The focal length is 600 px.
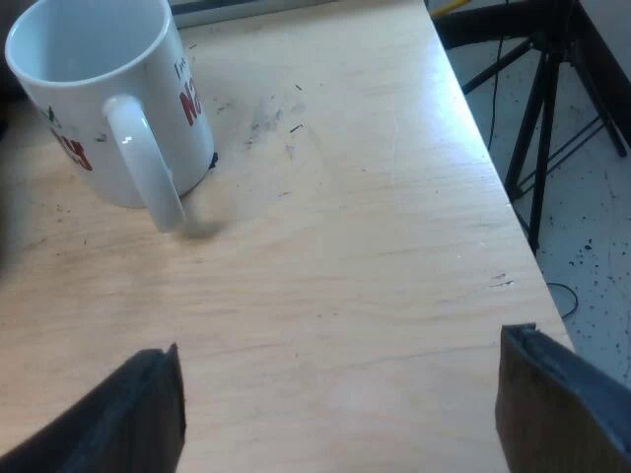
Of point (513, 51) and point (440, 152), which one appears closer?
point (440, 152)

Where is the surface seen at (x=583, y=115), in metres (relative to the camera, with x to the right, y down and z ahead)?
(0.601, -0.306, 1.410)

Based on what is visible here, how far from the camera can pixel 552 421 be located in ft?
0.297

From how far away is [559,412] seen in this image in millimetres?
88

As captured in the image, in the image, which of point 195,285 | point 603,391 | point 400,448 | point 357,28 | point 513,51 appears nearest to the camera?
point 603,391

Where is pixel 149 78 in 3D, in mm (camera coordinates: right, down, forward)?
(-84, -81, 292)

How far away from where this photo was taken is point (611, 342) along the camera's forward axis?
1098 millimetres

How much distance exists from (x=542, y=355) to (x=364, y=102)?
0.315 metres

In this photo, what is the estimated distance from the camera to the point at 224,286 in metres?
0.323

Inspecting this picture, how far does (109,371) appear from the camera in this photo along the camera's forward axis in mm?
302

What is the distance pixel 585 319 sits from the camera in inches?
44.35

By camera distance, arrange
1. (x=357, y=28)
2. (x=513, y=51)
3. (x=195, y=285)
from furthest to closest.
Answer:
(x=513, y=51)
(x=357, y=28)
(x=195, y=285)

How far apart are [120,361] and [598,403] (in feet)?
0.871

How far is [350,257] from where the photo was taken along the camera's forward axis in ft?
1.072

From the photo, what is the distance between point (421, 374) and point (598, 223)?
1.089 m

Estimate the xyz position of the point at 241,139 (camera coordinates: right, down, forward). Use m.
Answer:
(-0.053, -0.068, 0.382)

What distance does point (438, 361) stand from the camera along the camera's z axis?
11.45 inches

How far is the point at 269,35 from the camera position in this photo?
43.4 centimetres

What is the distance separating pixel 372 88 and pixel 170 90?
0.145m

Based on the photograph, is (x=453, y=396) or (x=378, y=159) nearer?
(x=453, y=396)

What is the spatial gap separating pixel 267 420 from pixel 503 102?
132.9 cm

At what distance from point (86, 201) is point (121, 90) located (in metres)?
0.102
